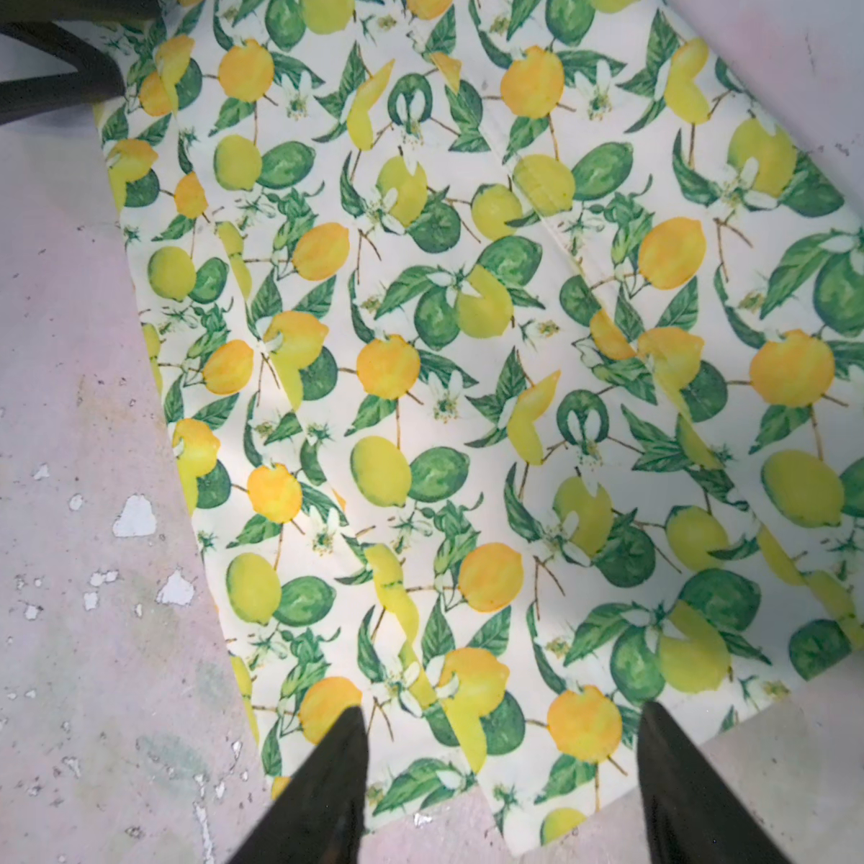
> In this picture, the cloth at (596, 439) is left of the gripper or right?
The answer is right.
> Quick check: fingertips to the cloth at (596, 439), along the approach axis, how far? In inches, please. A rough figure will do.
It's 4 in.
